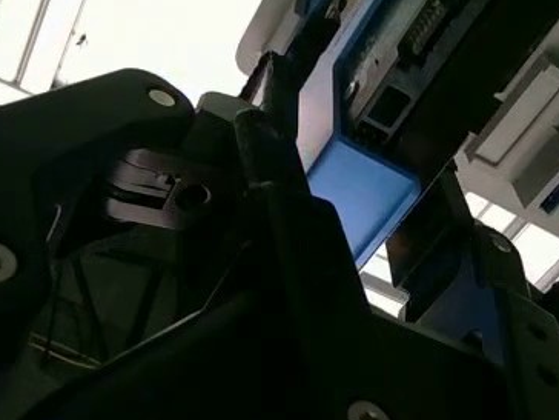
Q1. Which sits closer to the camera, the point at [224, 231] or the point at [9, 213], in this frame?
A1. the point at [9, 213]

Q2. How far is it from the point at [224, 231] over to the point at [469, 188]? Give it in cm.
A2. 22.3 cm

Q3. Between the point at [384, 91] and the point at [36, 380], which is further from where the shot was taken?
A3. the point at [384, 91]

Q4. Estimate how far from the lens the point at [525, 14] is. Give it in cm.
A4. 10.7 cm

